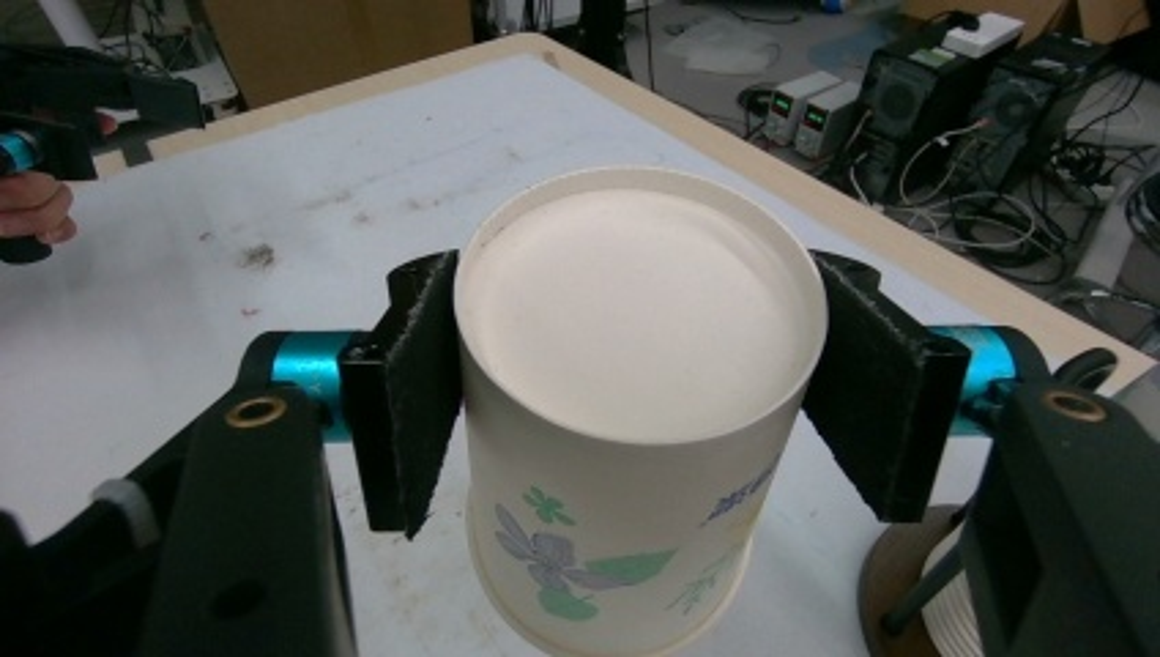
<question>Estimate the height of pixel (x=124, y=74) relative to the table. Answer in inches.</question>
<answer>4.9 inches</answer>
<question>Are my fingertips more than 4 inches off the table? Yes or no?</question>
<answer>yes</answer>
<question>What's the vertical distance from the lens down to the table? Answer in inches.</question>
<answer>10.4 inches</answer>
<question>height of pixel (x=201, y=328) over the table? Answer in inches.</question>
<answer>0.0 inches</answer>
